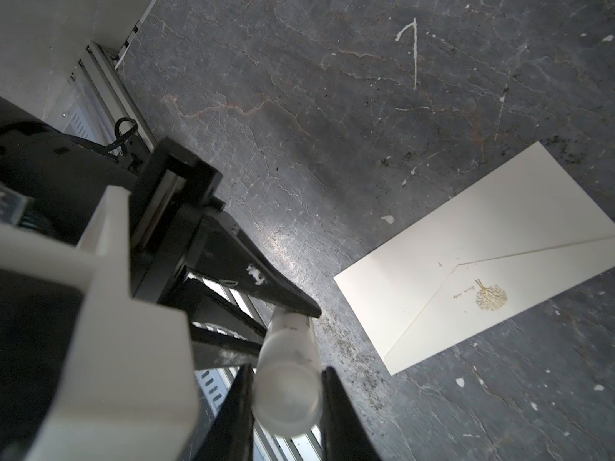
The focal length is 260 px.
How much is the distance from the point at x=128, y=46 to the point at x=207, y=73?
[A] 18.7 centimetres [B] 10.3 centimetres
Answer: A
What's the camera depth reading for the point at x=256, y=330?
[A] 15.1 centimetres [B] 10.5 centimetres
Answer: A
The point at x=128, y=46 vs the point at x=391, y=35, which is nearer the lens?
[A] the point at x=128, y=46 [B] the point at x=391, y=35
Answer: B
